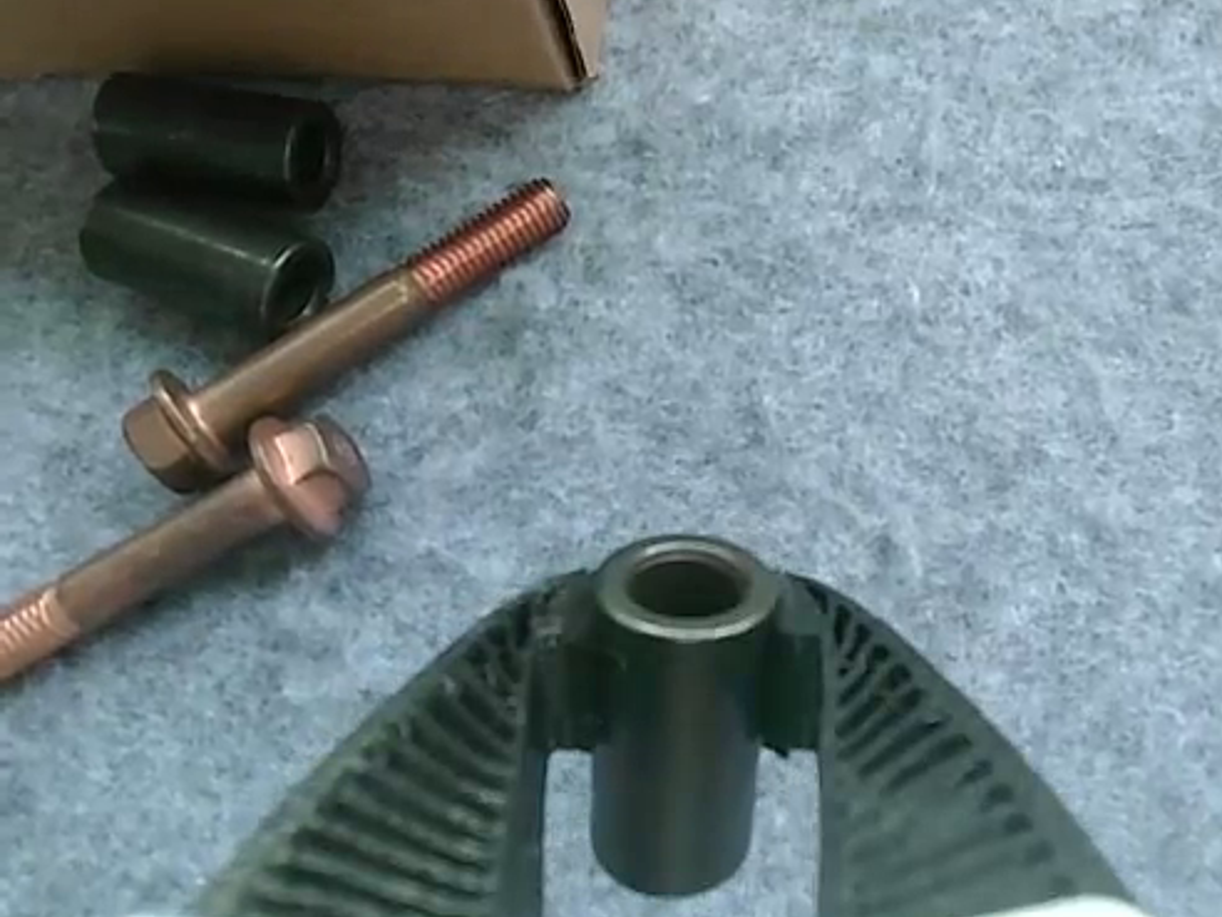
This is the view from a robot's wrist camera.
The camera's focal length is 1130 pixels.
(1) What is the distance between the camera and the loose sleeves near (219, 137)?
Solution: approx. 18.2 centimetres
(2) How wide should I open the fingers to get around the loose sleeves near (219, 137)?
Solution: approx. 1.6 centimetres
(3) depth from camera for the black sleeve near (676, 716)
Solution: approx. 10.7 centimetres
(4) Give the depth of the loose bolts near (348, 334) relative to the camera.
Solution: approx. 17.6 centimetres
